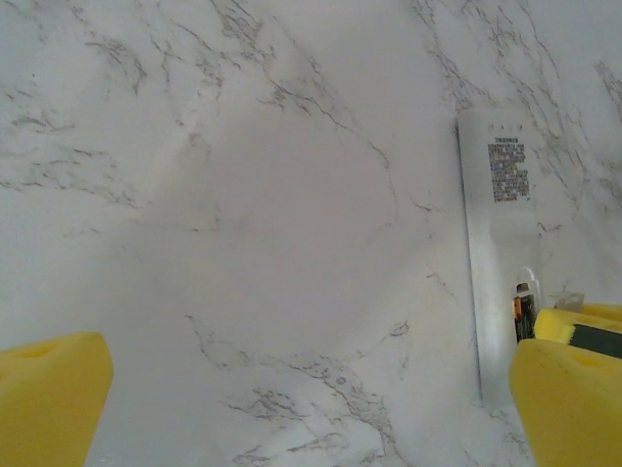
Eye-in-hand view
What is the distance between the camera and the surface at (140, 91)?
Answer: 0.166 meters.
What's the distance to the surface at (354, 341) from the camera position?
Answer: 0.211 meters.
Compute the depth of the surface at (367, 328) in camera coordinates.
Answer: 0.214 meters.
Can you tell how far the surface at (149, 422) is from the camera?
Answer: 0.165 meters.
Depth of the surface at (383, 7) from the viewer?
Answer: 0.223 meters.
Identify whichever of the surface at (483, 176) and the surface at (138, 460) lies farther from the camera.
Answer: The surface at (483, 176).
